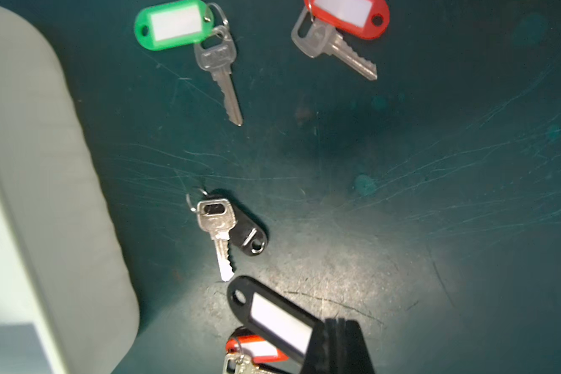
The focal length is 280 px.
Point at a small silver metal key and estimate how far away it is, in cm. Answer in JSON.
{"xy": [322, 39], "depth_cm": 16.5}
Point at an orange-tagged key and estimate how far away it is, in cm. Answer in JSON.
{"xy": [350, 8], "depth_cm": 15.9}
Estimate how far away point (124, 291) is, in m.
0.190
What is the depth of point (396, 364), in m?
0.196
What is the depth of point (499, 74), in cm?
16.1
